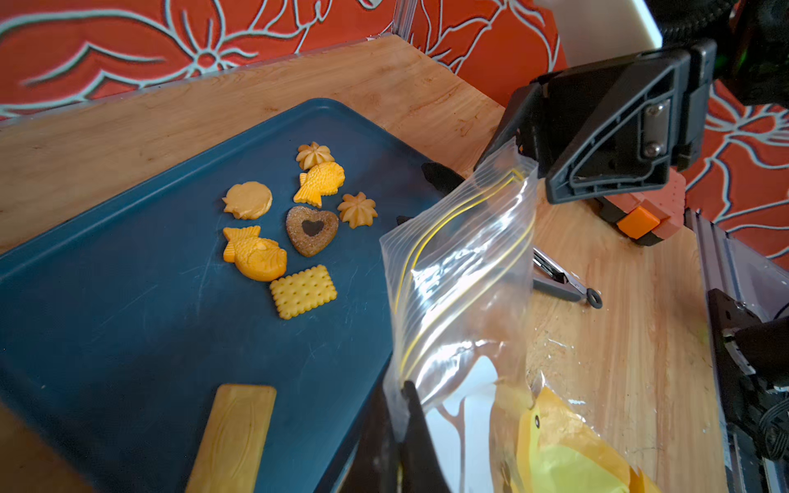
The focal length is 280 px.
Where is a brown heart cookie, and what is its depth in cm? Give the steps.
Position in the image: (310, 224)
Edges: (286, 227), (334, 237)
Size in the image = sqrt((334 - 286)**2 + (237 - 227)**2) = 49 px
Physical size ~ 4.5 cm
Depth = focal length * physical size / size in the image = 280 * 4.5 / 49 = 25.7 cm
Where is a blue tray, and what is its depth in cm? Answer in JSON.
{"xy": [135, 322], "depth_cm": 19.5}
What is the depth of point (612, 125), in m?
0.146
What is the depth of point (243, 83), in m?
0.385
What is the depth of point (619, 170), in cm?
15.8
